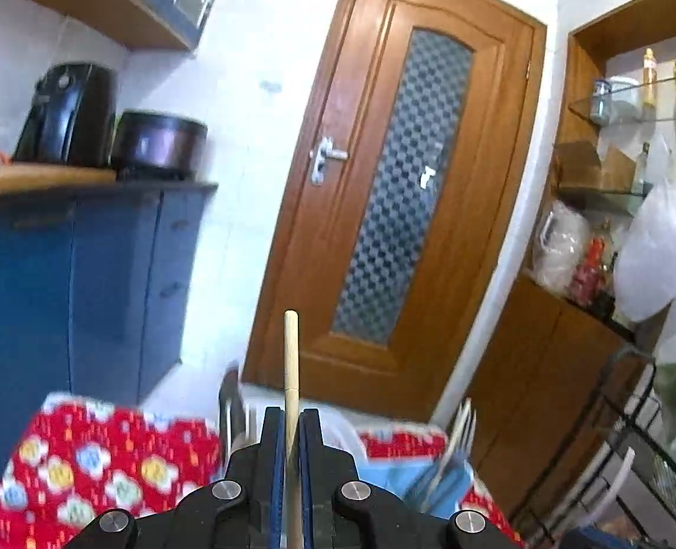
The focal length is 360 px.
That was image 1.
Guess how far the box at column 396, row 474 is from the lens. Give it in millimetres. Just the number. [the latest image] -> 243
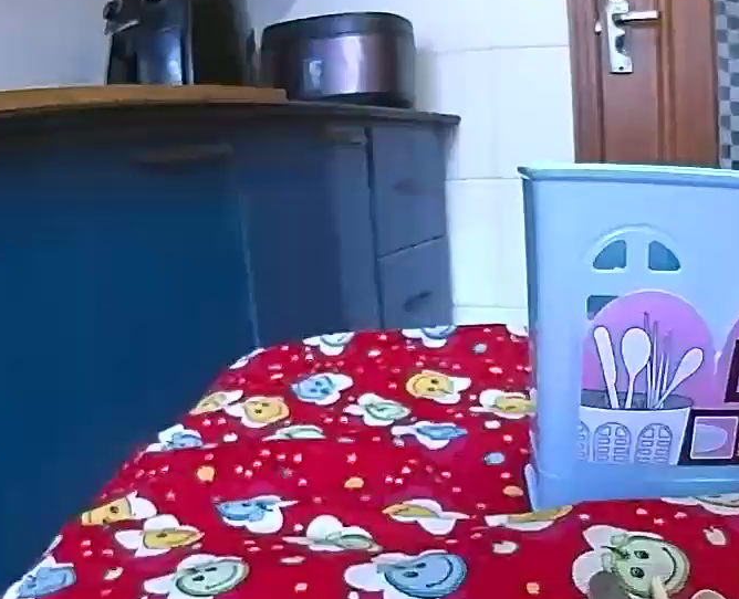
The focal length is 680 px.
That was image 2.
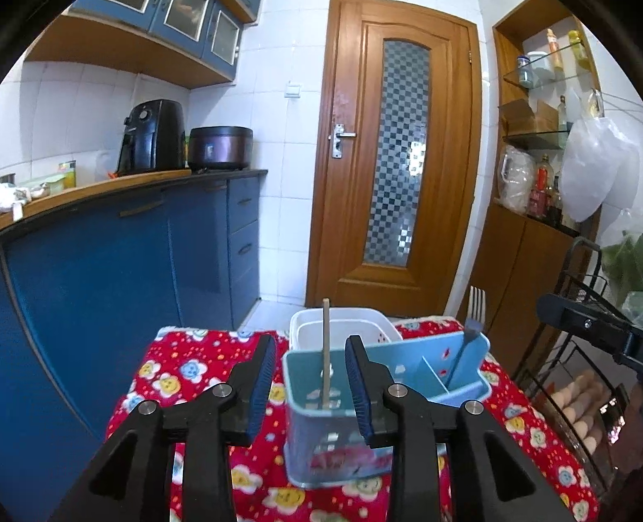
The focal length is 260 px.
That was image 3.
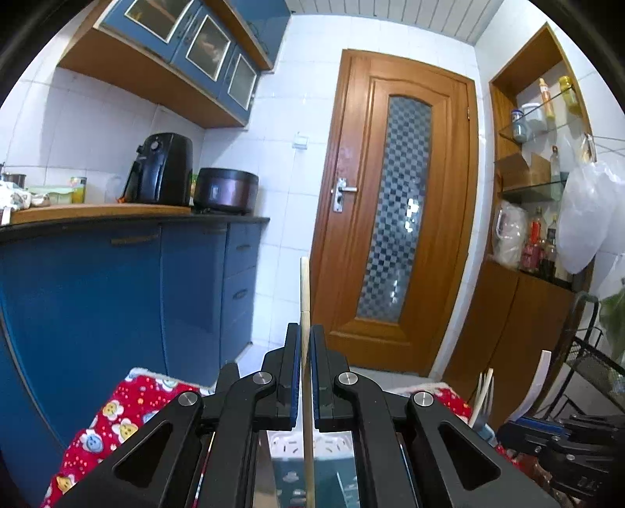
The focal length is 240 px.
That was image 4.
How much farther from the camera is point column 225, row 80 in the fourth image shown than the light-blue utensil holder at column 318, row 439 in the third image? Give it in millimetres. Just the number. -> 708
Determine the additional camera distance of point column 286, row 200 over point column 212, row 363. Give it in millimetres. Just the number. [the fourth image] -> 296
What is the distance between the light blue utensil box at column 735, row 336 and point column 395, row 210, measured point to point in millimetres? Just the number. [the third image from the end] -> 1070
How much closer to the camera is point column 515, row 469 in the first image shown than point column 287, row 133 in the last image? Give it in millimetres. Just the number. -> 320
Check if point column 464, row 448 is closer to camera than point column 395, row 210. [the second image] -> Yes
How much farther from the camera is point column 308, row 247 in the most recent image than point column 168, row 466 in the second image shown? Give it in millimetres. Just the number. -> 961
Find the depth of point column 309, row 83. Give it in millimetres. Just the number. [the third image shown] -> 1107
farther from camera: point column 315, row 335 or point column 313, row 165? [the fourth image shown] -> point column 313, row 165
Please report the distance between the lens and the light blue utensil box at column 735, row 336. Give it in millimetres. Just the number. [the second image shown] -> 225
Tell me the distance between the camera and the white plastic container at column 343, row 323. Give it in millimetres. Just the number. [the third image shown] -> 341
